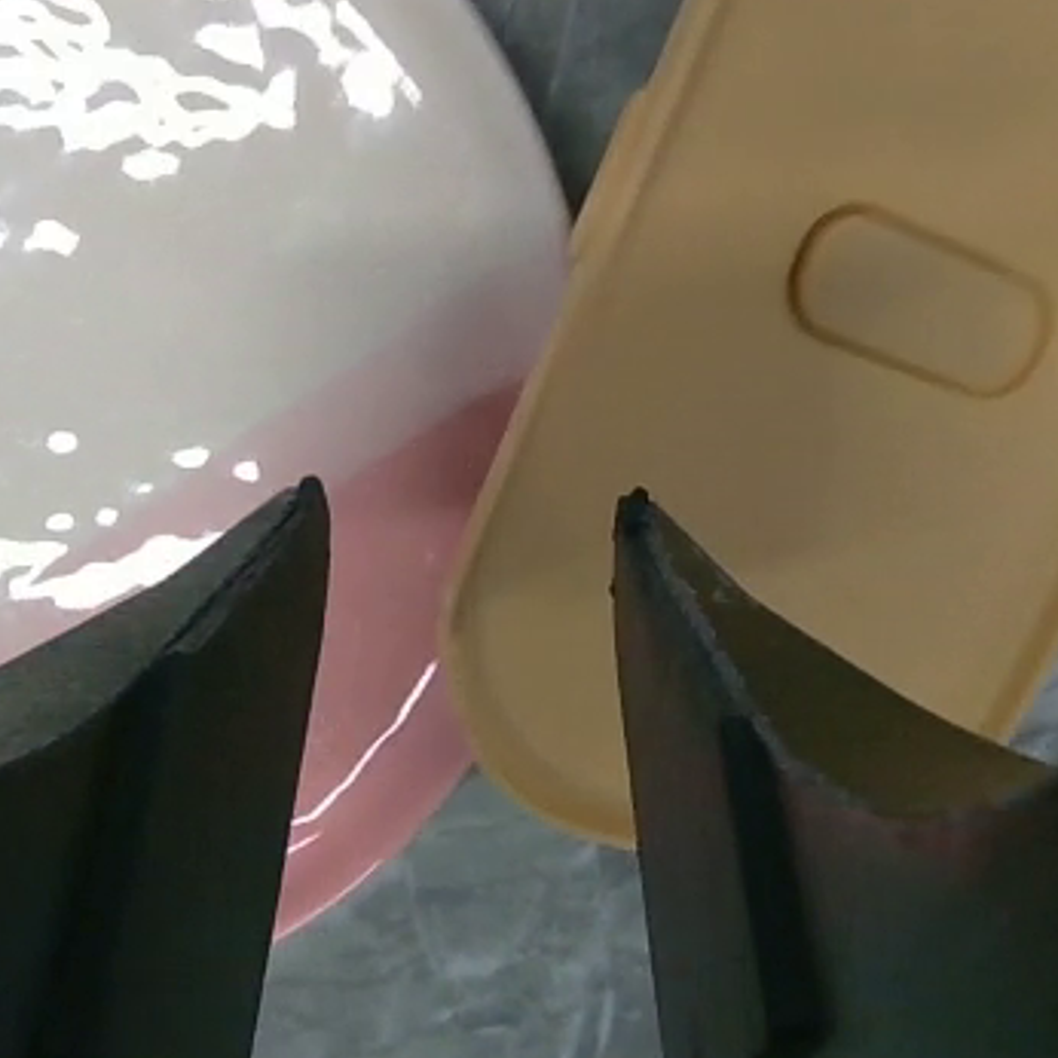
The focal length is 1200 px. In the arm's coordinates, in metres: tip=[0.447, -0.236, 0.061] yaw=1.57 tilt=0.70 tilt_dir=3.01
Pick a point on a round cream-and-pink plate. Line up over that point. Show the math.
Round cream-and-pink plate: at (47, 178)
Spot straight below the gripper: (454, 449)
Offset right in the image: about -0.059 m
Offset up in the image: about 0.041 m
Image right, in the arm's axes = (cos(yaw), sin(yaw)) = (cos(1.57), sin(1.57)) = (0.001, 1.000)
Image up, in the arm's axes = (-sin(yaw), cos(yaw)) = (-1.000, 0.001)
Move = offset right * image right + offset up * image up = -0.059 * (0.001, 1.000) + 0.041 * (-1.000, 0.001) = (-0.041, -0.059) m
Target = tip + move = (0.447, -0.236) + (-0.041, -0.059) = (0.406, -0.295) m
Length of the move = sqrt((-0.041)^2 + (-0.059)^2) = 0.072 m
Lined up to begin with (within 0.02 m)? 0.072 >= 0.02, so no
